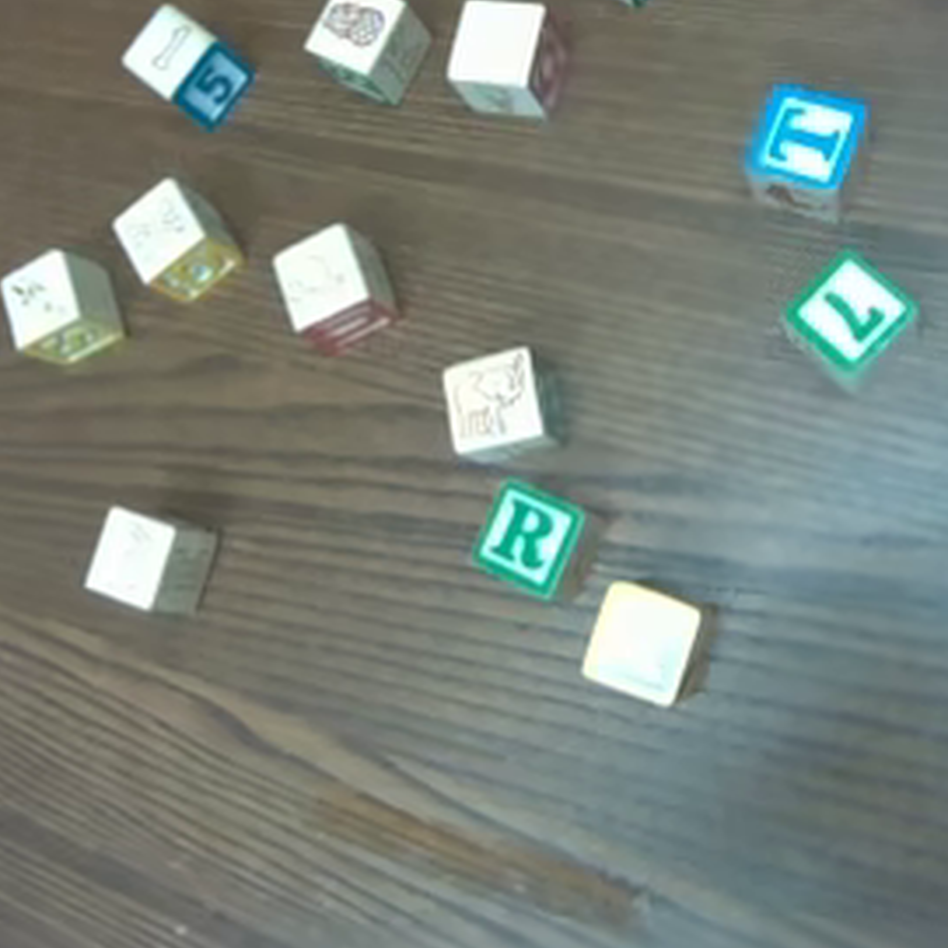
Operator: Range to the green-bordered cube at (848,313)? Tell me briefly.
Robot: Estimated at 34.0 centimetres.
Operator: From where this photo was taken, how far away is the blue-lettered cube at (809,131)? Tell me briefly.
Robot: 35.1 centimetres, roughly.
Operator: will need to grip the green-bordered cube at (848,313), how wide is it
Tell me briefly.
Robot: 2.8 centimetres
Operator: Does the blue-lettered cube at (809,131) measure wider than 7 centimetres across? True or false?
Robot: false
